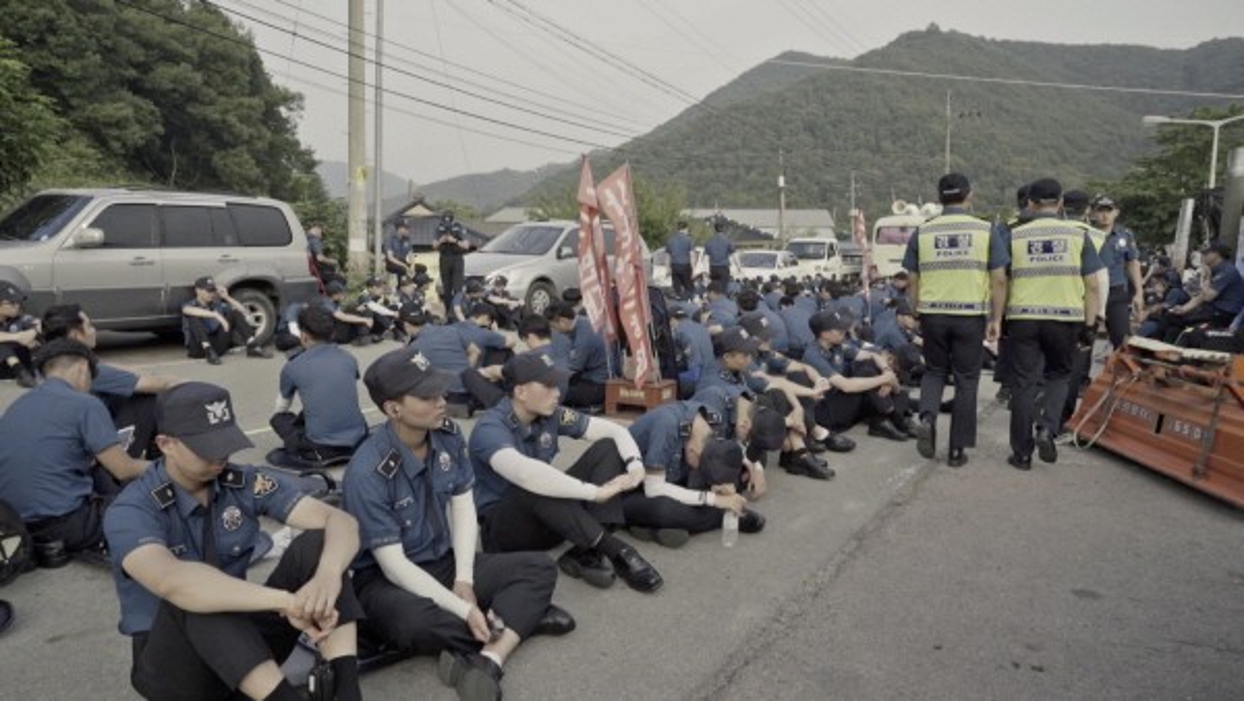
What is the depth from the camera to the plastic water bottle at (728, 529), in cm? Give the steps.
Edges: (730, 510), (729, 547)
Real span across the line of sight: about 19.5 cm
Span in pixels = sqrt((730 - 729)^2 + (547 - 510)^2) = 37 px
Focal length: about 830 px
Distance = focal length * real span / span in pixels = 830 * 19.5 / 37 = 437.4 cm
